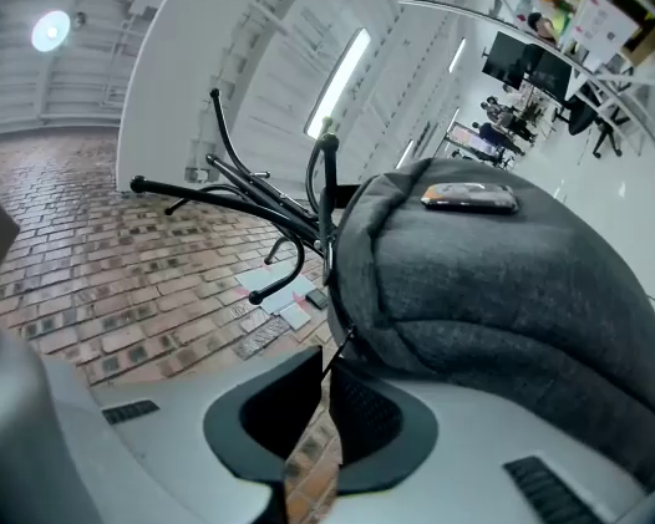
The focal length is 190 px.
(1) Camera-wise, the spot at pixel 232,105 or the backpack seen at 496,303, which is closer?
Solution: the backpack seen at 496,303
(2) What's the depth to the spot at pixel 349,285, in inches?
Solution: about 4 inches
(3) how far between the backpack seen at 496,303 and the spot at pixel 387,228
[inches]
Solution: about 3 inches
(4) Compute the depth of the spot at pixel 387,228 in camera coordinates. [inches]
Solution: about 4 inches
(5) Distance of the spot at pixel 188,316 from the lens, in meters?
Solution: about 0.48 meters
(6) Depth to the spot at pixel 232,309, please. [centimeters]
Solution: about 58 centimeters
